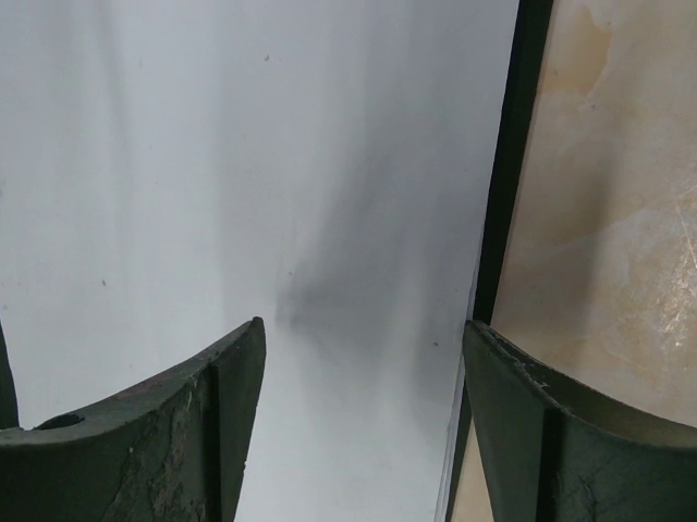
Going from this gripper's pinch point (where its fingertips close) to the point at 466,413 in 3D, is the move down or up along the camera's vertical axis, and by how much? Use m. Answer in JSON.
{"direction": "down", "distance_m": 0.031}

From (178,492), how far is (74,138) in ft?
0.534

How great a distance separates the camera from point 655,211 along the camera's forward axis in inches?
4.75

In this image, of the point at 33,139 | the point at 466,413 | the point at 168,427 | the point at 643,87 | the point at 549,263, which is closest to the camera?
the point at 168,427

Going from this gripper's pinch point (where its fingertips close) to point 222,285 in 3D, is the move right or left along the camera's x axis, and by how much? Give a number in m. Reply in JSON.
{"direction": "left", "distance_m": 0.052}

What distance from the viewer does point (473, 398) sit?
133 mm

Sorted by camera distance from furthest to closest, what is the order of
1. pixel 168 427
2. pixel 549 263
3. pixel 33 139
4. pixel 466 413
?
pixel 33 139, pixel 466 413, pixel 549 263, pixel 168 427

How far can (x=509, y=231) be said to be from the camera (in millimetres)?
138

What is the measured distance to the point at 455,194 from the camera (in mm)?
142

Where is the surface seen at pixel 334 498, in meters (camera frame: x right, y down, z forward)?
(-0.006, 0.099, 0.196)

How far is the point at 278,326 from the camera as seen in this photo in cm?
18.0

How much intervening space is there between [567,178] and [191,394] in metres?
0.109

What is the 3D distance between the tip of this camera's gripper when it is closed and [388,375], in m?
0.030

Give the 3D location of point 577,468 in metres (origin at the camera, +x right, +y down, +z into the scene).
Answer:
(0.034, 0.031, 0.067)

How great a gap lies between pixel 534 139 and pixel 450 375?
0.265 ft

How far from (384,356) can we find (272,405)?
0.191 ft

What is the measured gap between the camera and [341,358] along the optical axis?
0.574ft

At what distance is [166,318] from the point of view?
200 millimetres

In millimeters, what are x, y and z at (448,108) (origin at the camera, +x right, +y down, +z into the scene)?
(29, -45, 136)

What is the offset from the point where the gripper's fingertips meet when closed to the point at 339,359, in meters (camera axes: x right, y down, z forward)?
(-0.008, 0.015, 0.027)

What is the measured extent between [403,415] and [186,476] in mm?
99

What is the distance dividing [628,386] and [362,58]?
12.8cm

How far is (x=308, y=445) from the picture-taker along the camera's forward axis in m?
0.193

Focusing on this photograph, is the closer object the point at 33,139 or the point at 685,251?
the point at 685,251

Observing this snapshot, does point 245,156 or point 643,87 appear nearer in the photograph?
point 643,87

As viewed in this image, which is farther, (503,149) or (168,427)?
(503,149)

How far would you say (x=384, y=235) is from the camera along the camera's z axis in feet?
0.507
